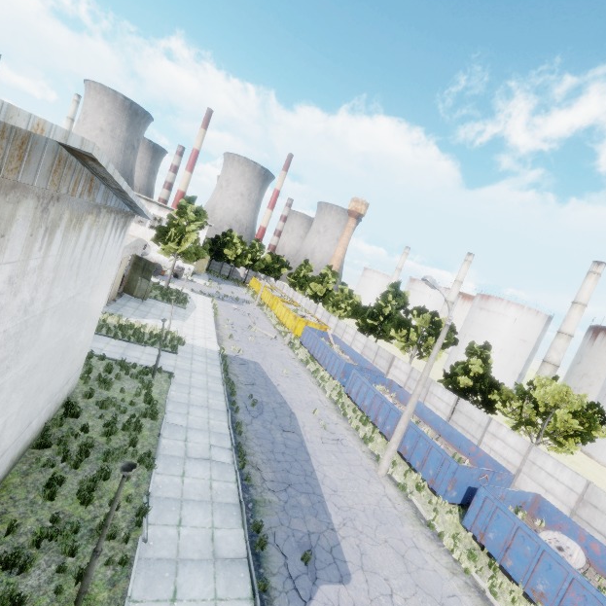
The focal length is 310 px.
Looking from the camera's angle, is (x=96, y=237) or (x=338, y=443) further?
(x=338, y=443)

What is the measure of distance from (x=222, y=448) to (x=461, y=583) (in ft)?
33.5

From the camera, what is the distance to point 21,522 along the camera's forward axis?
7.71 metres

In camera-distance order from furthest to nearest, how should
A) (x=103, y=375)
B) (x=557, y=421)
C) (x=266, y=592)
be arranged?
1. (x=557, y=421)
2. (x=103, y=375)
3. (x=266, y=592)

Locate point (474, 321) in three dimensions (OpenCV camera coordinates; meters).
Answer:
(32.90, 3.61, 60.11)

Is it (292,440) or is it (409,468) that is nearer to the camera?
(292,440)

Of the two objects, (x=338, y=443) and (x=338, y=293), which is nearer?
(x=338, y=443)

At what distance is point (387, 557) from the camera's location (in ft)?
36.7

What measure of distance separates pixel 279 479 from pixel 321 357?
19.5 metres

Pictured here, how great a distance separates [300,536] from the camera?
10601mm

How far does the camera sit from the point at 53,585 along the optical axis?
6.81m

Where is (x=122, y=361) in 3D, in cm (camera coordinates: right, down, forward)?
(-967, 313, 1658)

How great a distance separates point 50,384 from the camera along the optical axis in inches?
376

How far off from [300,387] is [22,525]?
57.9ft

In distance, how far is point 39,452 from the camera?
9.77 meters

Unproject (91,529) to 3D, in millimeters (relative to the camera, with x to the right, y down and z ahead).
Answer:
(-5558, 5969, 8199)

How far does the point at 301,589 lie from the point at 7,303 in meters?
10.1

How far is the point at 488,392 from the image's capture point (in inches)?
1102

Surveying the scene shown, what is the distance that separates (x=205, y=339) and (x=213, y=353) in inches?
109

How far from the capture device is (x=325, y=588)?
9.19 m

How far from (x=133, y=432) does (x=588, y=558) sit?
65.9 feet

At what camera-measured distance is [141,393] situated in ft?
48.2

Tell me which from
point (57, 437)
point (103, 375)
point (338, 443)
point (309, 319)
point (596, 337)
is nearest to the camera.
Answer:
point (57, 437)
